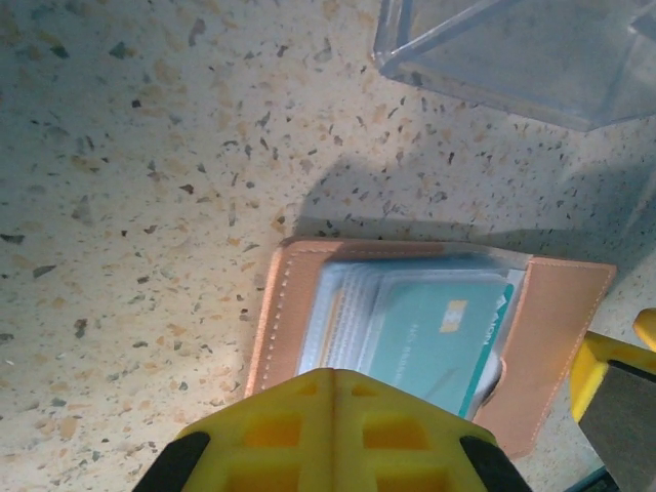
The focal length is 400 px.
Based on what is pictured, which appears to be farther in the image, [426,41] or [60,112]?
[426,41]

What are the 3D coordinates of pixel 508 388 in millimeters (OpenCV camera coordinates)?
(77, 61, 168)

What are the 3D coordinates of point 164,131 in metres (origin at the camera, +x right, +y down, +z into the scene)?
(-0.031, -0.022, 0.076)

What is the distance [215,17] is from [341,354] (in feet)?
0.279

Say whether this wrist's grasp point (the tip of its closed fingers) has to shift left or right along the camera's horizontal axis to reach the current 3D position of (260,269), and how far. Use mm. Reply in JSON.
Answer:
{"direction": "left", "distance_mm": 18}

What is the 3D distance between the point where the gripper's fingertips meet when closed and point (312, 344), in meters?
0.019

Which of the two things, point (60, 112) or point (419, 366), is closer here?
point (60, 112)

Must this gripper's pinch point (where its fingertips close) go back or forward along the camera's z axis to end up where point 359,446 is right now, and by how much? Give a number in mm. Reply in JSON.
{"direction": "back", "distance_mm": 32}

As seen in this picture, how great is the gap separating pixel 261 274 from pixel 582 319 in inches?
6.20

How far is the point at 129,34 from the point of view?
6.7cm

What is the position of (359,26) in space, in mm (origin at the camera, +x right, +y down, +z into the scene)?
(7, -49, 89)

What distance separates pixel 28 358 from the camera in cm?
7.7

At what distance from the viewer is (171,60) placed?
0.237 ft

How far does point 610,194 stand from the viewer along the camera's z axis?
18.1cm

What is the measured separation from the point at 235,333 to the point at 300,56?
0.067m

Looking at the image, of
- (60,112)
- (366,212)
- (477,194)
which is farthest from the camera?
(477,194)

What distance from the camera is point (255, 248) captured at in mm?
95

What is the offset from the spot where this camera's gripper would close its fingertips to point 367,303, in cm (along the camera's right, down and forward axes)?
(0.9, -1.9, 1.4)

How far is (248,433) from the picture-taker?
0.225 ft

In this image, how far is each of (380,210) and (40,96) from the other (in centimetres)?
7.9

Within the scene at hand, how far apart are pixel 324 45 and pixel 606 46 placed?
114mm

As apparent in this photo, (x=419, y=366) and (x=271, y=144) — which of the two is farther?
(x=419, y=366)

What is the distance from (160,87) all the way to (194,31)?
1.2 centimetres

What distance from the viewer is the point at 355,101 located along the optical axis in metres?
0.095

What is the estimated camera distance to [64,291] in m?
0.076

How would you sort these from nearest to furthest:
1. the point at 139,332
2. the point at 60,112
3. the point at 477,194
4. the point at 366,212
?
the point at 60,112 < the point at 139,332 < the point at 366,212 < the point at 477,194

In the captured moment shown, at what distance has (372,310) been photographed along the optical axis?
4.25 inches
